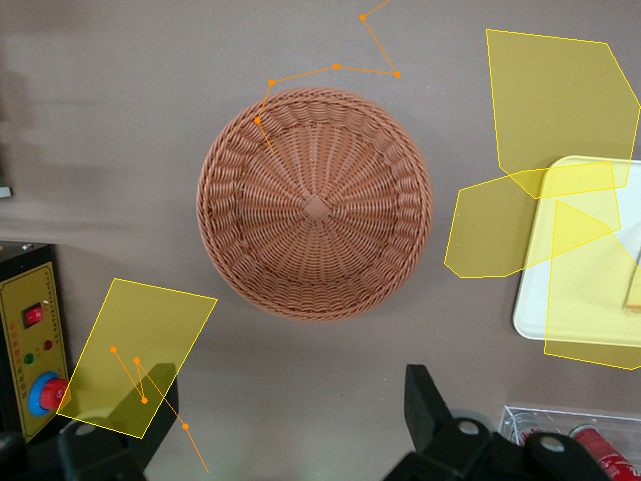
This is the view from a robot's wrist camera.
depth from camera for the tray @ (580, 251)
Roughly 53.8 cm
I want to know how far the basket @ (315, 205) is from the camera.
Roughly 52.0 cm
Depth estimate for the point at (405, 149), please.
Roughly 46.2 cm
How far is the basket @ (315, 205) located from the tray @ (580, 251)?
Roughly 37.3 cm
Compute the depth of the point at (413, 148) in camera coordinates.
Roughly 45.8 cm
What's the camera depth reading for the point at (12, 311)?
Roughly 48.2 cm
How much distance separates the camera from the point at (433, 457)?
Roughly 8.9 cm
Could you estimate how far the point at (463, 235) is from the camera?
Roughly 54.0 cm
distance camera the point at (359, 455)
Roughly 64.1 cm
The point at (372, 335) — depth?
Roughly 58.3 cm
